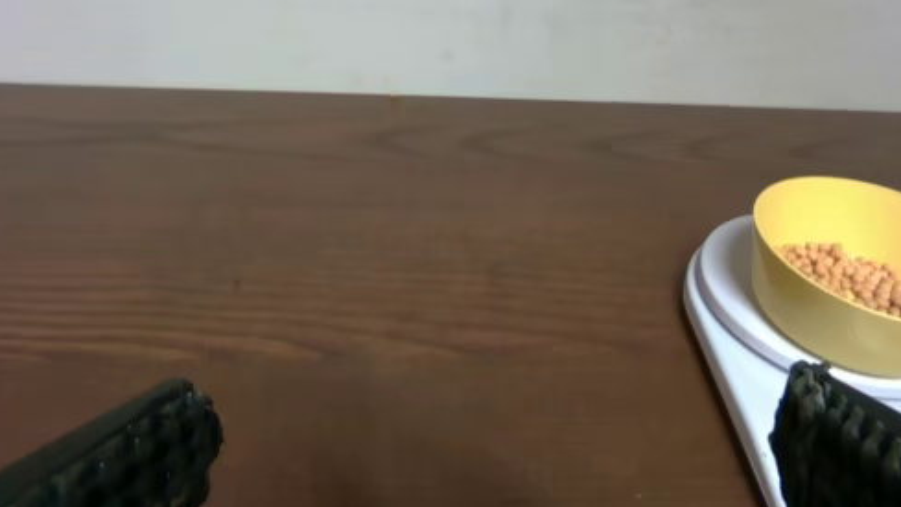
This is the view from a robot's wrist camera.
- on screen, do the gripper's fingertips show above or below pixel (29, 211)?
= Below.
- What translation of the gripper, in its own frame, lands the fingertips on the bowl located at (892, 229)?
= Right by 22.2 centimetres, down by 9.0 centimetres and forward by 22.3 centimetres.
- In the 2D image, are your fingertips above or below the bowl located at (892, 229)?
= Below.
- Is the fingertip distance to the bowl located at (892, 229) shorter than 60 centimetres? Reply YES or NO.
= YES.
